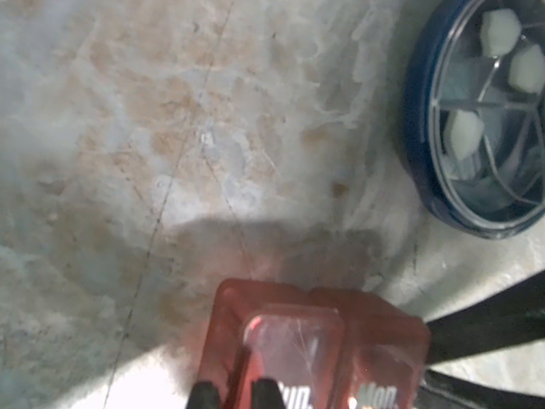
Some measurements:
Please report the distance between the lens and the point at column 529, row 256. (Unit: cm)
Around 17.6 cm.

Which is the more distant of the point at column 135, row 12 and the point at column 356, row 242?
The point at column 356, row 242.

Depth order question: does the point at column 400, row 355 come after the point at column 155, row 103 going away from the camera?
Yep.

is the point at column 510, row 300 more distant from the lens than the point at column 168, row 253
Yep.

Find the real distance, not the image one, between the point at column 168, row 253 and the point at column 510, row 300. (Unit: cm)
Around 9.5 cm.

